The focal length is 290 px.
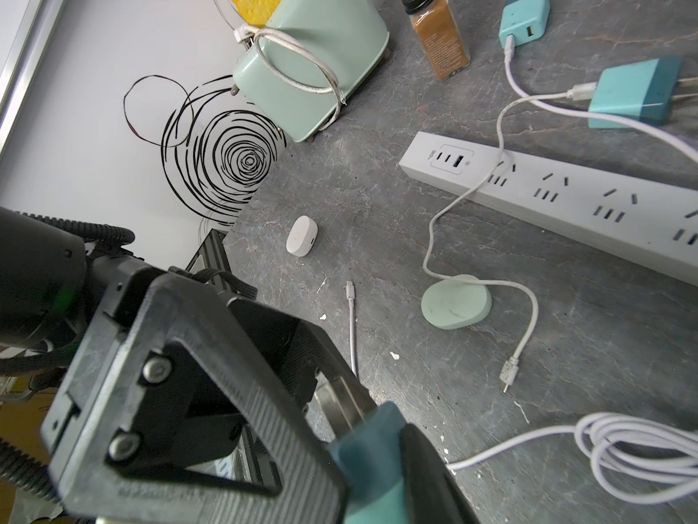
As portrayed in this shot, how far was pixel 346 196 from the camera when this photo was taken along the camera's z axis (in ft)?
1.398

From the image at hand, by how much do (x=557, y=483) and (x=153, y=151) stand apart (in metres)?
0.830

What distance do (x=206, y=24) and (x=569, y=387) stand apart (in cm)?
82.3

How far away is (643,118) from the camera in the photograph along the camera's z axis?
0.875 feet

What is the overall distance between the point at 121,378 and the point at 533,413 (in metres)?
0.269

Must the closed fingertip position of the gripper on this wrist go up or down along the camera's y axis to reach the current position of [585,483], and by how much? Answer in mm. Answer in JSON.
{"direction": "down", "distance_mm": 89}

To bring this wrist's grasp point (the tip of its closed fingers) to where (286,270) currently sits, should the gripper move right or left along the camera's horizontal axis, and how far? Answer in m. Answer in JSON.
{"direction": "left", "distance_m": 0.092}

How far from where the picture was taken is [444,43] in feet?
1.279

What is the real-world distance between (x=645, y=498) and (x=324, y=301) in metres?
0.292

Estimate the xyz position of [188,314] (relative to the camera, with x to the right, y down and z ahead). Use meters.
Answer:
(-0.045, 0.014, 0.079)

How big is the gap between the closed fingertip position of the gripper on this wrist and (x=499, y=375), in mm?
208

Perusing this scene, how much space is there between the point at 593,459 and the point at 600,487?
18 mm

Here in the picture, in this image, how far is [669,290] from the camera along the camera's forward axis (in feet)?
0.784

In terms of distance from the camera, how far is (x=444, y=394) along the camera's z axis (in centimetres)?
25.9

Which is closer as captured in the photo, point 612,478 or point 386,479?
point 386,479

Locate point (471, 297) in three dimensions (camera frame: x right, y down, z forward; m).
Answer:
(0.115, 0.031, 0.285)

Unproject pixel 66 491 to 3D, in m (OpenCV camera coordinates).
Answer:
(-0.076, 0.058, 0.074)

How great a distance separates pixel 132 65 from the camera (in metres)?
0.565

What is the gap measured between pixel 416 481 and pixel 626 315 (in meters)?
0.268

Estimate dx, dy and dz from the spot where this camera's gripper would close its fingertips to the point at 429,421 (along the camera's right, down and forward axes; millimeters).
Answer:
(73, 75, 157)

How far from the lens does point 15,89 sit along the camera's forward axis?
19.08 inches

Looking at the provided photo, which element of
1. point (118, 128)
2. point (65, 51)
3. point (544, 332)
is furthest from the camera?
point (118, 128)

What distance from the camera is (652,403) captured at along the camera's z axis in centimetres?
21.7

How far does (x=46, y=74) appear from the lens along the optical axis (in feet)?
1.644

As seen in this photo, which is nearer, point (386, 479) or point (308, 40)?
point (386, 479)

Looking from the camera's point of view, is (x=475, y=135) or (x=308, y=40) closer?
(x=475, y=135)

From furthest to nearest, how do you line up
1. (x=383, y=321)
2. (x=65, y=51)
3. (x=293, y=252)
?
1. (x=65, y=51)
2. (x=293, y=252)
3. (x=383, y=321)
